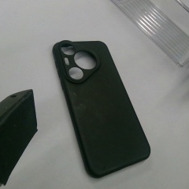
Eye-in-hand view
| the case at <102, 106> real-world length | 16.1 centimeters. |
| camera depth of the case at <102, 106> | 19.5 centimeters. |
